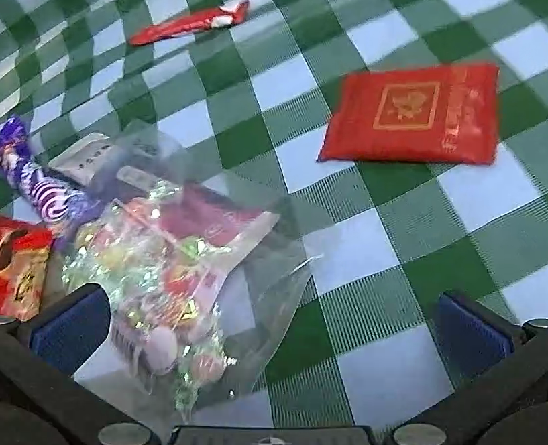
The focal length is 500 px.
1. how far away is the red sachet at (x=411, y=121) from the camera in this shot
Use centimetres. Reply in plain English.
Somewhere near 20.8 cm.
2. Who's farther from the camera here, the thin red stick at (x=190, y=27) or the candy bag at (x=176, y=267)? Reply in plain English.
The thin red stick lies farther out.
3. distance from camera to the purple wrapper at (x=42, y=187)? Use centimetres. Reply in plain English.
The depth is 26.7 cm.
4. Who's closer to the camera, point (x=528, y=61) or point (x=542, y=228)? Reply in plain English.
Point (x=542, y=228) sits closer.
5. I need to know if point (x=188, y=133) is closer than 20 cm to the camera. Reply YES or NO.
NO.
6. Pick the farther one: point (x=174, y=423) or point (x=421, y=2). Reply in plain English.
I think point (x=421, y=2).
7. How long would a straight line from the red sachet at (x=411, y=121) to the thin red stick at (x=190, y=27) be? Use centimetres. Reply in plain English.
Around 19.8 cm, point to point.
